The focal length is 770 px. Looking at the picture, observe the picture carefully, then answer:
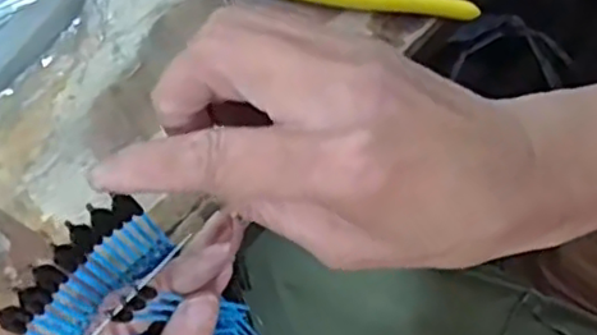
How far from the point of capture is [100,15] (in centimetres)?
43.1

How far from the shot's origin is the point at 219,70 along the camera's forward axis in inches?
8.66

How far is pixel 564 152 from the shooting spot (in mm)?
265

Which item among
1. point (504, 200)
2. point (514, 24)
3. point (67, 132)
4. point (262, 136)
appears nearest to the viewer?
point (262, 136)

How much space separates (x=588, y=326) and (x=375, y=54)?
317mm

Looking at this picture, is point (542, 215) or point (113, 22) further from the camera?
point (113, 22)

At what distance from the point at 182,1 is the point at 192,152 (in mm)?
232

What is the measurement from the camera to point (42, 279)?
0.248 m

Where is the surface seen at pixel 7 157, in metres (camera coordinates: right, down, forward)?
(-0.154, -0.005, 0.401)

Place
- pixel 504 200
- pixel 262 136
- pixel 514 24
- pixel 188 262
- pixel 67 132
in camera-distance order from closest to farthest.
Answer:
pixel 262 136
pixel 504 200
pixel 188 262
pixel 67 132
pixel 514 24

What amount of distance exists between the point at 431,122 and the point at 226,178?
0.064m

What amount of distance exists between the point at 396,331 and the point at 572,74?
31.38 inches

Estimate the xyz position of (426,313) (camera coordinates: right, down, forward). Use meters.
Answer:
(0.072, 0.082, 0.436)

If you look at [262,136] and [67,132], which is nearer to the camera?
[262,136]

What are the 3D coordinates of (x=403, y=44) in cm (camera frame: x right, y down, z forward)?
(5.7, -6.7, 41.5)

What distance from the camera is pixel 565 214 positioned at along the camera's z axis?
0.259 m

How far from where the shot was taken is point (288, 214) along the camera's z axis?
24.3 centimetres

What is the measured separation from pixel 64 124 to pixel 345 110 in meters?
0.233

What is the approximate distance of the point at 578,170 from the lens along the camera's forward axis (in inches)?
10.40

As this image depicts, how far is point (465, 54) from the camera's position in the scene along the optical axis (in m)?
1.233

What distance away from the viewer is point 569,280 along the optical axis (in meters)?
1.021

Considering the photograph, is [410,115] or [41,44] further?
[41,44]

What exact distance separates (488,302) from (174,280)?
0.240 metres
